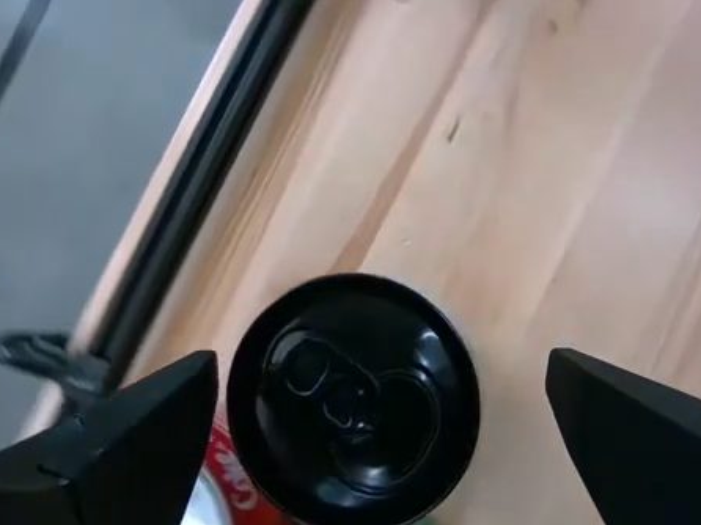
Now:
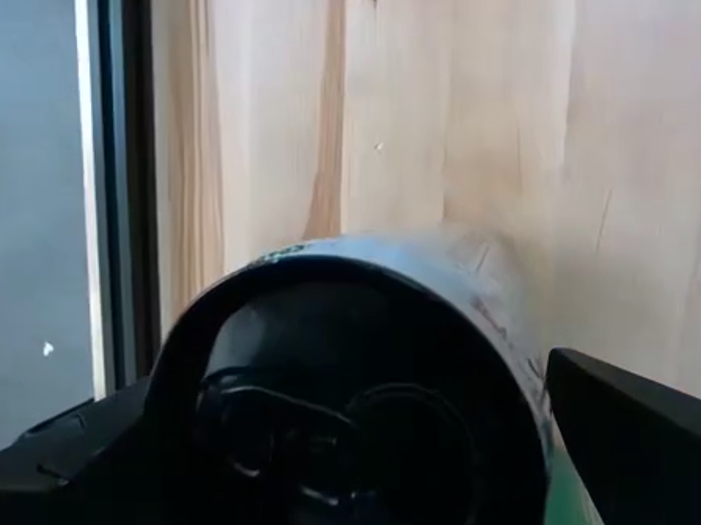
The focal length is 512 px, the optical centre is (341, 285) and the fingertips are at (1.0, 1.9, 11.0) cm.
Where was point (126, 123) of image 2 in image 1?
[223, 138]
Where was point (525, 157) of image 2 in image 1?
[509, 299]
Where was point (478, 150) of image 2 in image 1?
[479, 278]
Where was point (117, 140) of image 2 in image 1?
[209, 146]
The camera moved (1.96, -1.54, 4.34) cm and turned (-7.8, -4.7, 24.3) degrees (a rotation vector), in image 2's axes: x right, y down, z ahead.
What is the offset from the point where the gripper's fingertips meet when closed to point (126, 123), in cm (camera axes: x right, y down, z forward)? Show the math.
In image 1: (223, 138)
Lens distortion: small
Corrected for the turn = (223, 138) rotated by (7.8, 4.7, -24.3) degrees = (196, 121)
Disparity in x = 196 - 126 = 70 px
Pixels from centre = 196 - 341 = -145 px
Depth = (focal length * move right - pixels from centre * move ahead) / disparity = (512 * 1.96 - (-145) * 4.34) / 70 = (1003.52 - (-629.3)) / 70 = 1632.82 / 70 = 23.3 cm
Right of the camera ~ -9.9 cm
Down from the camera ~ -7.5 cm
Offset = (right, down, depth) - fingertips = (-9.9, -7.5, 23.3) - (1.0, 1.9, 11.0) = (-10.9, -9.4, 12.3) cm
If I closed now, would that point be between the fingertips? no
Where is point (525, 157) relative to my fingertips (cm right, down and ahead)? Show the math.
In image 1: (509, 299)
Lens distortion: small
Corrected for the turn = (509, 299) rotated by (7.8, 4.7, -24.3) degrees = (534, 147)
Disparity in y = 147 - 157 = -10 px
Pixels from centre = 147 - 285 = -138 px
Depth = (focal length * move down - pixels from centre * move ahead) / disparity = (512 * (-1.54) - (-138) * 4.34) / (-10) = (-788.48 - (-598.92)) / (-10) = -189.56 / (-10) = 19.0 cm
Right of the camera = (x - centre x) * depth / focal length = (525 - 341) * 19.0 / 512 = 6.8 cm
Down from the camera = (y - centre y) * depth / focal length = (157 - 285) * 19.0 / 512 = -4.8 cm
Offset = (right, down, depth) - fingertips = (6.8, -4.8, 19.0) - (1.0, 1.9, 11.0) = (5.8, -6.7, 8.0) cm
If I closed now, would that point be between the fingertips? no
